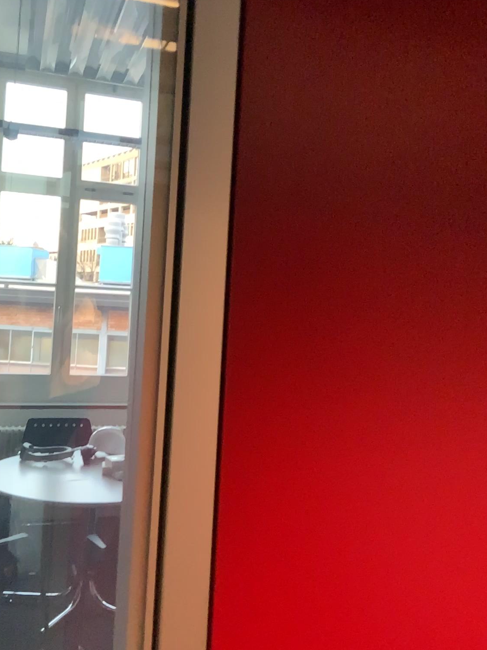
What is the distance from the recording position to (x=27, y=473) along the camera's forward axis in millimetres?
3750

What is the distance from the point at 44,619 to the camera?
3644 mm

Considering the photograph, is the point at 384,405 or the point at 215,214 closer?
the point at 215,214

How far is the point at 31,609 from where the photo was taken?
3710 mm

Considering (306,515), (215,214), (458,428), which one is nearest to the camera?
(215,214)

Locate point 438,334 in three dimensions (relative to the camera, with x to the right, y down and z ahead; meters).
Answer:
(0.22, 0.01, 0.80)

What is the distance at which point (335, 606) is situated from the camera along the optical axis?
766 mm

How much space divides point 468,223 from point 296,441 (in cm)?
32

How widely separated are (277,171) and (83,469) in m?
3.49

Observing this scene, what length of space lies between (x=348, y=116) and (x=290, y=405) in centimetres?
32

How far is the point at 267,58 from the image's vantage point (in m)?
0.71

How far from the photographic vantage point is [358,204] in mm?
755

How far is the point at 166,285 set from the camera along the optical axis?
691 mm

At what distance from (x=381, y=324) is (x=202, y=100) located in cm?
31

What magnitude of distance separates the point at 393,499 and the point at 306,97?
1.49 feet

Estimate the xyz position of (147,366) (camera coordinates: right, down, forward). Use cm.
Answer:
(-10, 4, 69)

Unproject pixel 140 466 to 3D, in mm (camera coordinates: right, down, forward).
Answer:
(-104, 144, 706)

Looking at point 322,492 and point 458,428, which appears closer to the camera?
point 322,492

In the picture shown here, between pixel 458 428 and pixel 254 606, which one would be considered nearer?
pixel 254 606

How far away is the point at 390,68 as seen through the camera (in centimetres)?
76

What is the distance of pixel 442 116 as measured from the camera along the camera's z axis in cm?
78

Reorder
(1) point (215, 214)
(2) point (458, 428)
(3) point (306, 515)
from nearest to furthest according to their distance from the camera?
(1) point (215, 214) < (3) point (306, 515) < (2) point (458, 428)

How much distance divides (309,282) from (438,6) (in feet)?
1.17
